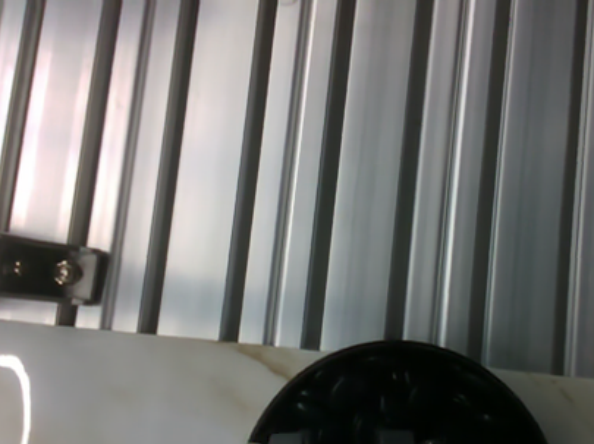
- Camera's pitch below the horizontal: 78°
